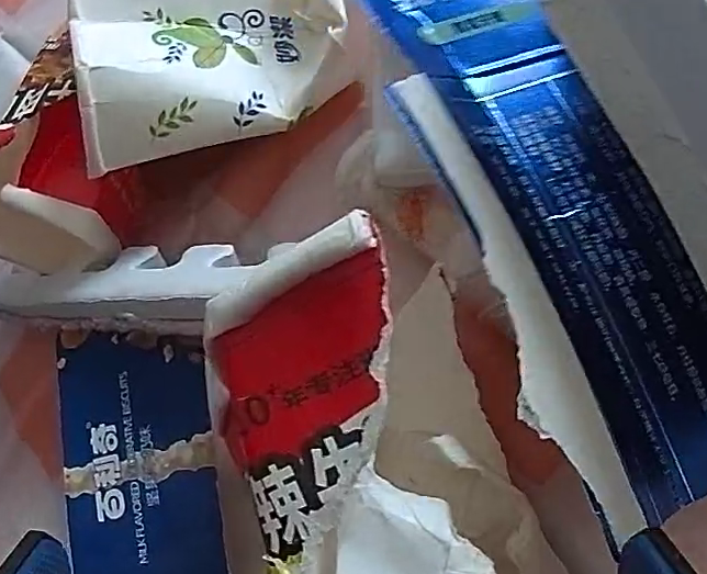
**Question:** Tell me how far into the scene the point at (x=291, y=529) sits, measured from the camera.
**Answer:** 11.3 cm

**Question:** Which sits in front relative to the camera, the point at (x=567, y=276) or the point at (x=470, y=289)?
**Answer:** The point at (x=567, y=276)

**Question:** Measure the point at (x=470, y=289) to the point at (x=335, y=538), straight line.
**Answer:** 6.5 cm

